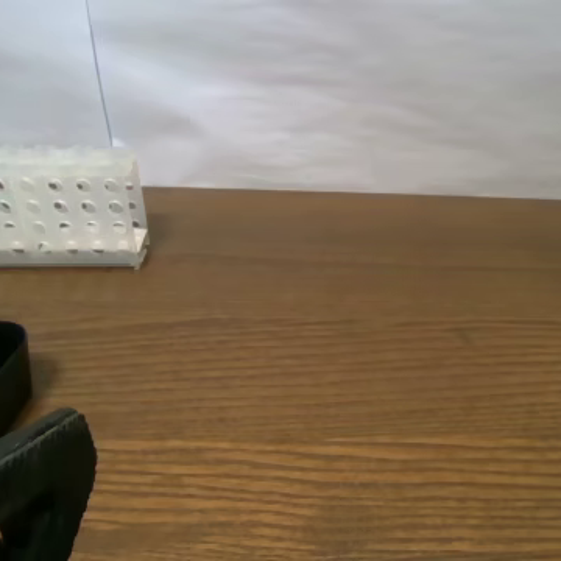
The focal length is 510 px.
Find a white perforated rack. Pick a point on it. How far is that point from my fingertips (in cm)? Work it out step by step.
Where the fingertips would meet: at (342, 436), depth ~ 9.8 cm
White perforated rack: at (5, 208), depth ~ 41.5 cm
Ahead = object depth - fingertip depth = 41.5 - 9.8 = 31.7 cm
Right of the fingertips ~ -27.6 cm
Down from the fingertips ~ -9.3 cm
Total distance = sqrt(ahead**2 + right**2 + down**2) = sqrt(31.7**2 + (-27.6)**2 + (-9.3)**2) = 43.0 cm
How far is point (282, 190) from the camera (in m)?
0.616
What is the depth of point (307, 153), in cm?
59.9
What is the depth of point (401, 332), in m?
0.399
